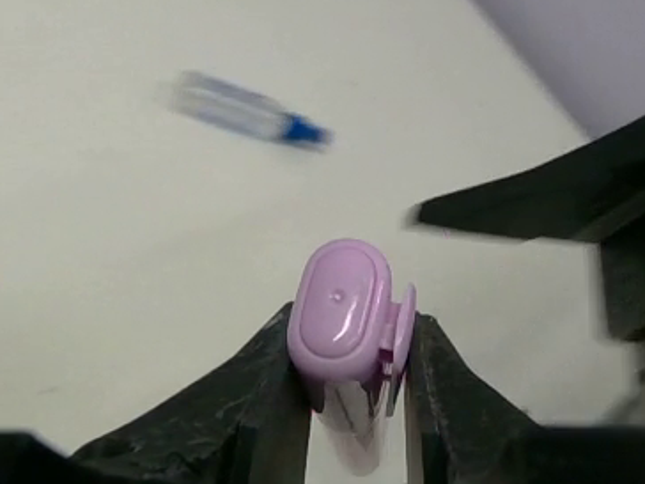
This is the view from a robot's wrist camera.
> distance camera the spot at 101,240
49.1 centimeters
> distance from camera to the spot at 528,359?
60.2 centimeters
> between the spot at 328,286 and the spot at 27,13 which is further from camera
the spot at 27,13
> When you look at this picture and think about how far things are from the camera, which would you say is nearer, the spot at 146,126 or the spot at 569,327?
the spot at 146,126
> Checking: how far is the spot at 31,351 from my camera right now?
43.2 centimeters
> Distance between the spot at 27,13 and the spot at 146,126 please
13.1 centimeters
